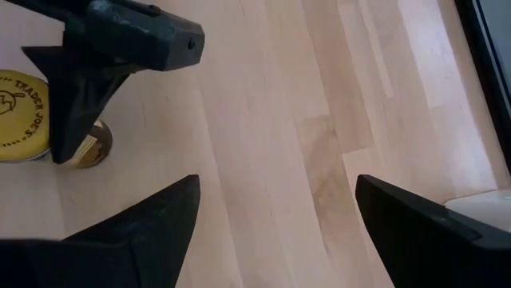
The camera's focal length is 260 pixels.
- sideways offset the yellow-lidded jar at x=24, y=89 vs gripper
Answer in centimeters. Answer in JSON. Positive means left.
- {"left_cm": 13.4}
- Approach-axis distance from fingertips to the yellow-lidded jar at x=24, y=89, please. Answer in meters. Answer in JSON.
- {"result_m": 0.044}
